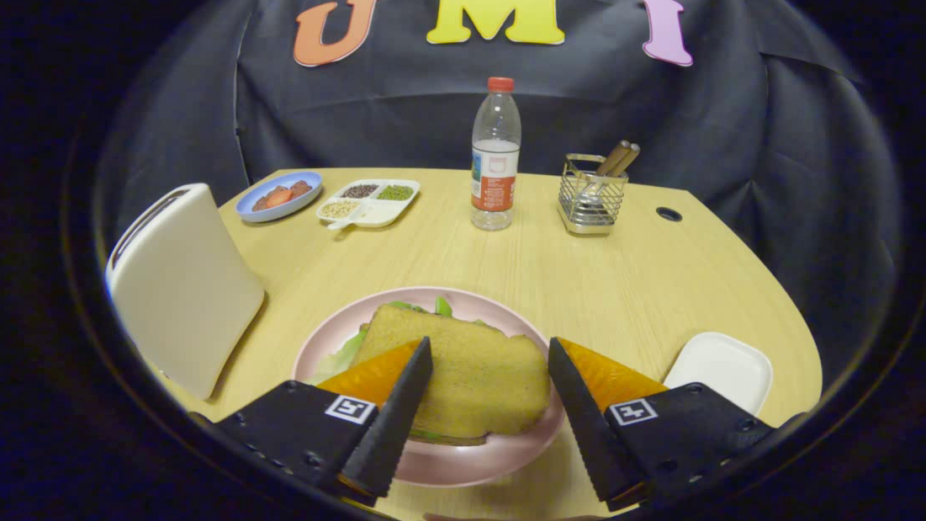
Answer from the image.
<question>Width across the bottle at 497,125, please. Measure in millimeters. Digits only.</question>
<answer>58</answer>
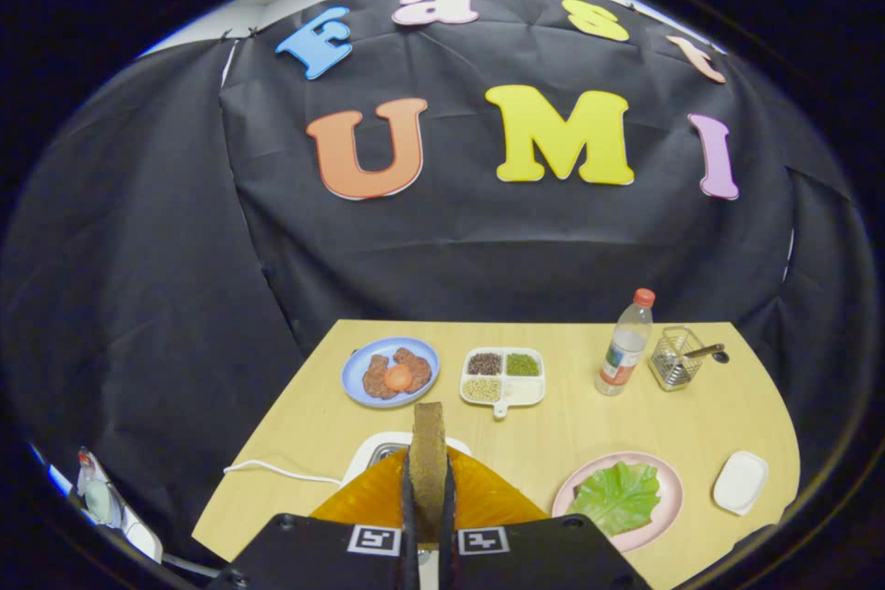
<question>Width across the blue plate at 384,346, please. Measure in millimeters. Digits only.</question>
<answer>199</answer>
